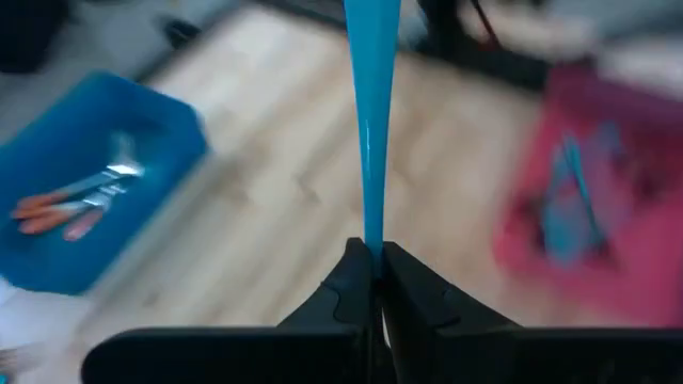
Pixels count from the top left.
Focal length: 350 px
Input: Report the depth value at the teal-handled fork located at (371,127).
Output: Approx. 92 millimeters.
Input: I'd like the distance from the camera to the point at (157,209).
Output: Approx. 422 millimeters.
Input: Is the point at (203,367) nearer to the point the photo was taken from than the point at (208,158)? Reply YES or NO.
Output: YES.
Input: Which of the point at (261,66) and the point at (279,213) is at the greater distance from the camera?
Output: The point at (261,66).
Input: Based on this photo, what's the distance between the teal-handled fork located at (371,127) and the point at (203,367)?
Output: Approx. 70 millimeters.
